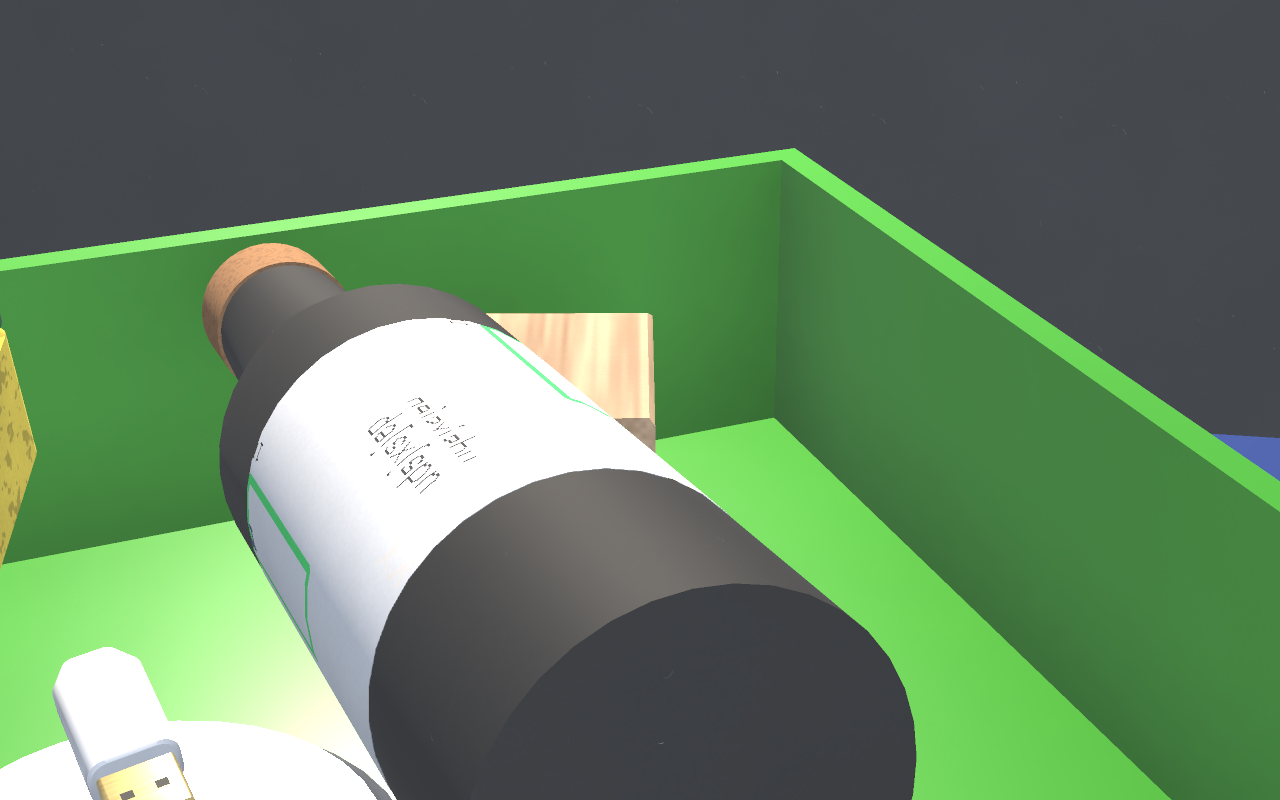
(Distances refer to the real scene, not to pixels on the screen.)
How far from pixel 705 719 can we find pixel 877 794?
2.9cm

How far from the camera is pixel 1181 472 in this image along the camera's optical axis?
35.8 centimetres

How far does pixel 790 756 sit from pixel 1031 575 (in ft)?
0.61

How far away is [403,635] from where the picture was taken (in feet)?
0.83

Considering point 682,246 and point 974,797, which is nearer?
point 974,797

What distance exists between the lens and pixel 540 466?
10.46 inches

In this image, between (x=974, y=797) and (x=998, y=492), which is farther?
(x=998, y=492)

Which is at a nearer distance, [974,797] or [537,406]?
[537,406]

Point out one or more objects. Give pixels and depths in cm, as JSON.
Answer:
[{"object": "bottle", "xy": [522, 567], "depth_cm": 24.3}]

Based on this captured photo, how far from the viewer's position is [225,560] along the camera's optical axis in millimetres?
461

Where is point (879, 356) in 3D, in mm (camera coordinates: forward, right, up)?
(462, 56, 10)

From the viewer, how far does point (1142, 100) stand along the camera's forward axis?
0.73 metres

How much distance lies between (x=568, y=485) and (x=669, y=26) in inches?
19.98

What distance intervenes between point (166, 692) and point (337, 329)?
0.12 meters

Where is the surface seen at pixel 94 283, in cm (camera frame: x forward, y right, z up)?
(44.0, -12.1, 2.6)

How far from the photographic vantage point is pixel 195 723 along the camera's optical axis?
34.3 centimetres

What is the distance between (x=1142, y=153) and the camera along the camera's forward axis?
0.74 meters

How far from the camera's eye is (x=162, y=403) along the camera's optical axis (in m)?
0.46
